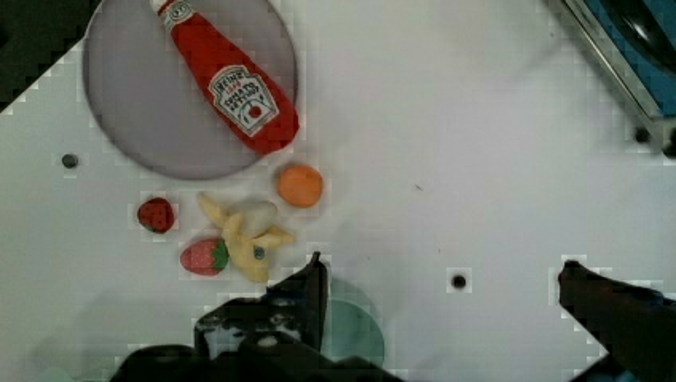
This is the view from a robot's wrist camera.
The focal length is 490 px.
- Of the surface at 611,303 and the ketchup seen at 233,80, which sits deeper in the scene?
- The ketchup seen at 233,80.
- Distance of the surface at 628,202 from the lens?
- 22.8 inches.
- Give the depth of the surface at 94,223 relative to the camera.
- 22.4 inches.
